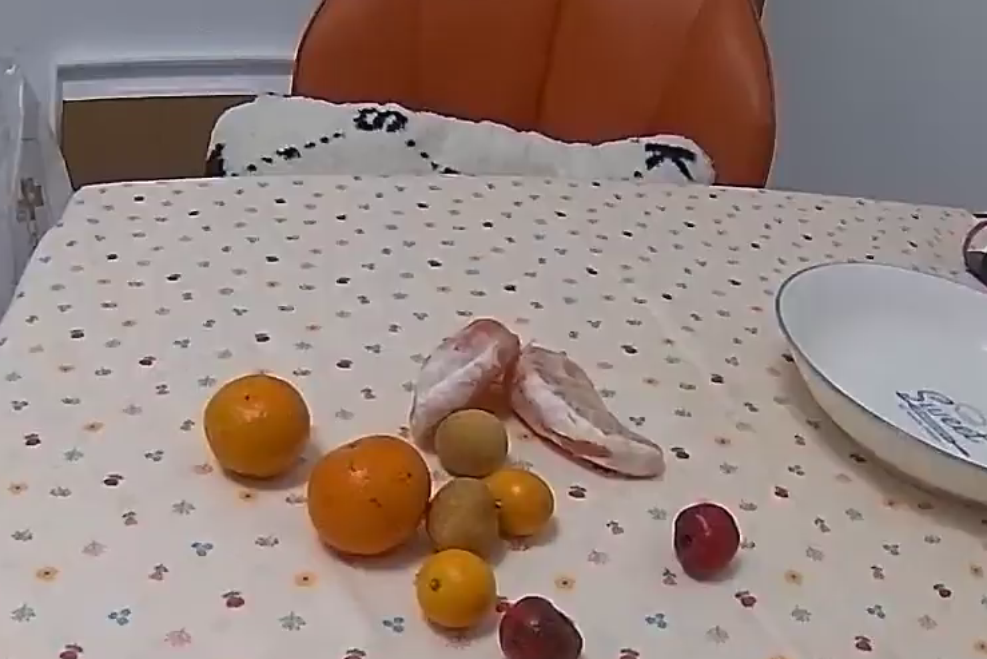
**Is the width of the small orange near (369,492) shorter than 0.023 meters?
Options: No | Yes**
No

**Taking the small orange near (369,492) as the fixed target, in which direction, right or left, must the small red fruit near (709,540) travel within the frame?
Options: right | left**
left

**What is the depth of the small orange near (369,492) relative to the white plate near (970,396), as seen from the camera: farther or closer?
Options: farther | closer**
closer

**For the small red fruit near (709,540) to end up at the white plate near (970,396), does it shift right or left?
Options: right | left**
right

**The small red fruit near (709,540) remains still. In the picture, must the white plate near (970,396) travel down or up to get to it?
Options: down | up**
down

